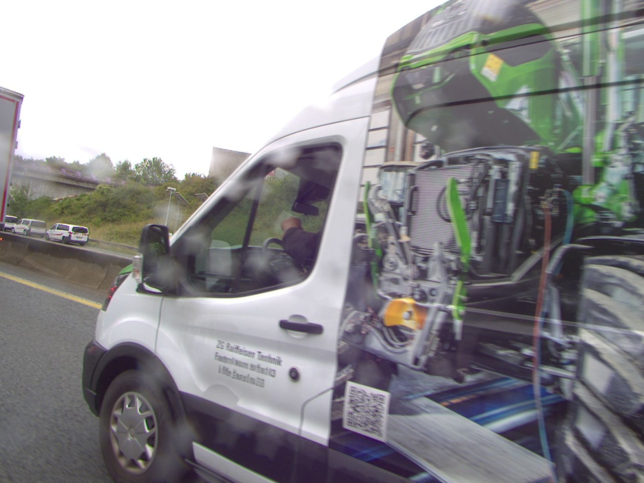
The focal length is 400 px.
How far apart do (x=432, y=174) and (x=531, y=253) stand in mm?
417

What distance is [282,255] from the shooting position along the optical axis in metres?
2.25

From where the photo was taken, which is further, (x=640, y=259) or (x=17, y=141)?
(x=17, y=141)

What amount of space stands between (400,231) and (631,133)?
0.69m

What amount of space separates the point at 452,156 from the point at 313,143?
0.66m

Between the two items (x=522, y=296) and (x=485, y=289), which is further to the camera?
(x=485, y=289)

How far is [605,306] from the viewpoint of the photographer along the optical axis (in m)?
1.09

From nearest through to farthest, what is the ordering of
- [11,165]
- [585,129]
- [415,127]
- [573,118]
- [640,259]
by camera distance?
1. [640,259]
2. [573,118]
3. [585,129]
4. [415,127]
5. [11,165]

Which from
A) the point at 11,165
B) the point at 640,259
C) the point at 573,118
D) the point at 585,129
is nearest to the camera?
the point at 640,259

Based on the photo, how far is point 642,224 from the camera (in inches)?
42.3

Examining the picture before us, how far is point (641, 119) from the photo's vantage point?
48.4 inches

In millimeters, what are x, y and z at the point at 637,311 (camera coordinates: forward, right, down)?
(1019, 817, 175)

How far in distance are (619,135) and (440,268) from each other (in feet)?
2.26

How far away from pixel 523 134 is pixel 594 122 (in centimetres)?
23

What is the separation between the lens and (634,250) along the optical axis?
1.15 meters

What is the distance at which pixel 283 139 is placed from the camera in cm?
198

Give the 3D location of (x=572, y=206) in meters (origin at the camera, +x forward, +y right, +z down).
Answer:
(1.17, 0.74, -0.10)

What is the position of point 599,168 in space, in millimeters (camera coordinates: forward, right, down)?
(1076, 750, -190)

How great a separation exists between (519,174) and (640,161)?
369 mm

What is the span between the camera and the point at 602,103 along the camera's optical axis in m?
1.18

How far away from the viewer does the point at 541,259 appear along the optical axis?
119cm

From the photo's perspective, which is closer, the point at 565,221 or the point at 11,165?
the point at 565,221

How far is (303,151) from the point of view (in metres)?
1.91
